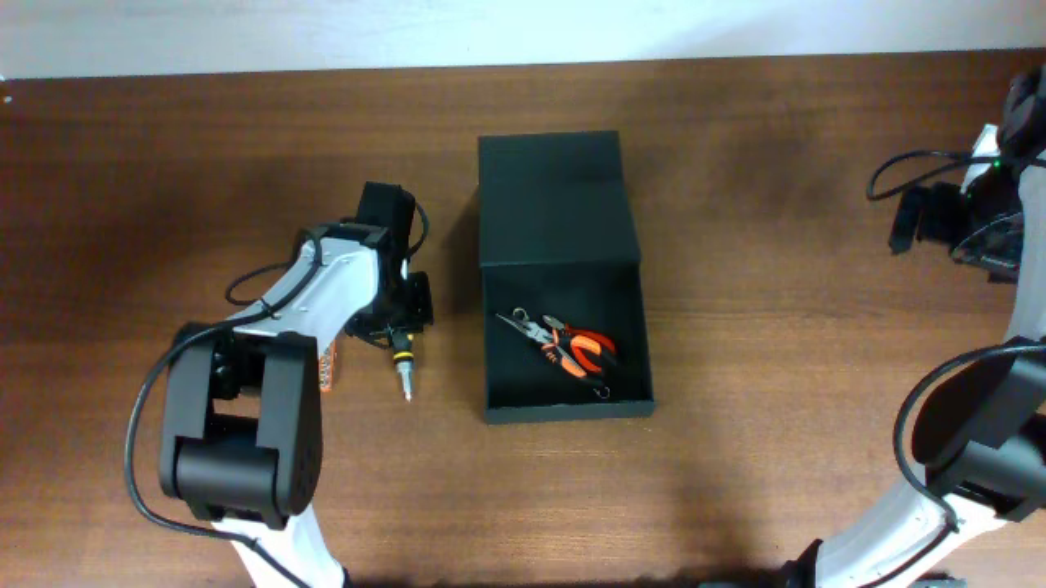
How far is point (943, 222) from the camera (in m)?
0.719
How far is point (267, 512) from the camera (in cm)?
50.0
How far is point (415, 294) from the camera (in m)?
0.863
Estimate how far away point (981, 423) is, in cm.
47.9
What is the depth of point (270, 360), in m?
0.487
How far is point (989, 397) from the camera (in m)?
0.467
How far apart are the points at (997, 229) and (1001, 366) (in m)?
0.262
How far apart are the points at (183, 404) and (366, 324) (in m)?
0.366
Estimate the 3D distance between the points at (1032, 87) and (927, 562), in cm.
41.4
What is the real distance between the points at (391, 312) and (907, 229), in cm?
54.0
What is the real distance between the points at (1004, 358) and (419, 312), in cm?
57.4
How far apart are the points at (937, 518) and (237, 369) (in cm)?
51.9
